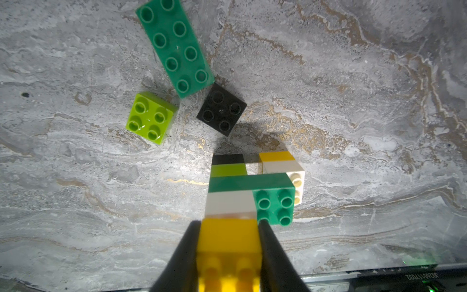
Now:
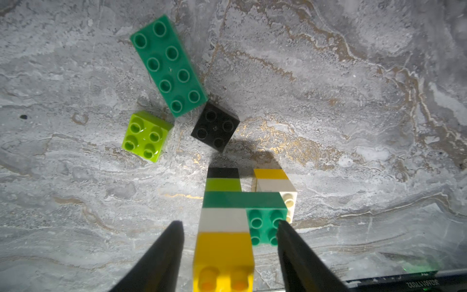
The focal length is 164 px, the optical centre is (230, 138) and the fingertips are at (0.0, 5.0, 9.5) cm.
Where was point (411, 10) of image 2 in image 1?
out of view
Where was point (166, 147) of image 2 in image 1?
[170, 130]
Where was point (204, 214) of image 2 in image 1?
[209, 199]
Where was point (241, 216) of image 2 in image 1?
[248, 200]
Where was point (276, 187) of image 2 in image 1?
[283, 168]
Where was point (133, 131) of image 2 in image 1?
[138, 111]
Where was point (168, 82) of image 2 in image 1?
[175, 60]
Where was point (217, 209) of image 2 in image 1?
[223, 193]
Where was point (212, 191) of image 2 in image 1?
[218, 176]
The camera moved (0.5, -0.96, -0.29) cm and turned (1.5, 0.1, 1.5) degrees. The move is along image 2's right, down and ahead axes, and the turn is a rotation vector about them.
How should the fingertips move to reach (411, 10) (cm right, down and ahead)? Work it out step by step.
In image 1: out of view, so can't triangulate
Depth by eye ≈ 13.5 cm
Right of the camera ≈ 15.1 cm
Down from the camera ≈ -9.9 cm
From the fingertips = (right, down, depth) - fingertips = (15.1, -9.9, 13.5) - (0.0, 5.0, 9.5) = (15.1, -14.9, 4.0) cm
Between the fingers? no
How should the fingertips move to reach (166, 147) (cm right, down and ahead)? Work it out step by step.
In image 1: (170, 130)
Lens distortion: small, but non-square pixels can throw off triangulation
Depth by eye ≈ 16.4 cm
Right of the camera = (x - centre x) · depth / focal length = (166 - 230) · 16.4 / 164 = -6.4 cm
Down from the camera = (y - centre y) · depth / focal length = (147 - 138) · 16.4 / 164 = 0.9 cm
From the fingertips = (right, down, depth) - fingertips = (-6.4, 0.9, 16.4) - (0.0, 5.0, 9.5) = (-6.4, -4.1, 6.9) cm
Between the fingers? no
